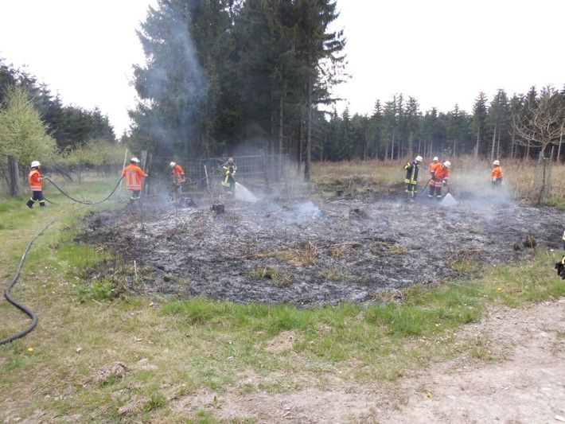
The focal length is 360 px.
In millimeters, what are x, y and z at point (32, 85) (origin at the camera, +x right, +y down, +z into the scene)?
(-19722, -9971, 28125)

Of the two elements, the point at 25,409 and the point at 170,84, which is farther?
the point at 170,84

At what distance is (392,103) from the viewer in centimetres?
6272

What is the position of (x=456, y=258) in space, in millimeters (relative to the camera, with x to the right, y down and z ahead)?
(3462, 935, 7105)

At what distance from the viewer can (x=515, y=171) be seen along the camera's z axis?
19.7 metres

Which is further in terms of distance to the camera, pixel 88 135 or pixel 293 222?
pixel 88 135

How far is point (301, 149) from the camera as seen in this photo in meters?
26.1

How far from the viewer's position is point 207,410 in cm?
299

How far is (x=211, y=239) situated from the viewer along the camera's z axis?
8484mm

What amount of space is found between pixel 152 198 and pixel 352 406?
1269 cm

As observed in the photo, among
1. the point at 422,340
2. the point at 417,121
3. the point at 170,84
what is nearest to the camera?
the point at 422,340

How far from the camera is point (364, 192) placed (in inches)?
687

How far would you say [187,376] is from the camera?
11.3 feet

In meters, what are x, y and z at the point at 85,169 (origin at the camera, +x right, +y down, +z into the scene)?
(-18.25, -3.98, 33.06)

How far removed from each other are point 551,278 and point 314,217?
6.07 m

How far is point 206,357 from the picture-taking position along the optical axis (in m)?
3.87

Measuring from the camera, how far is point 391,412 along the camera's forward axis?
296 centimetres

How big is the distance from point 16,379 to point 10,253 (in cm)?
498

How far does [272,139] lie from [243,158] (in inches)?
207

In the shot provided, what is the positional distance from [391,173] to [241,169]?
10.1 meters

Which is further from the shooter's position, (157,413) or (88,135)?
(88,135)

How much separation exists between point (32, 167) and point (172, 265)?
7.76m

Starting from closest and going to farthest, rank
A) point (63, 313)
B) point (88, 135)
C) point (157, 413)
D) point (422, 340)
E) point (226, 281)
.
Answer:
1. point (157, 413)
2. point (422, 340)
3. point (63, 313)
4. point (226, 281)
5. point (88, 135)
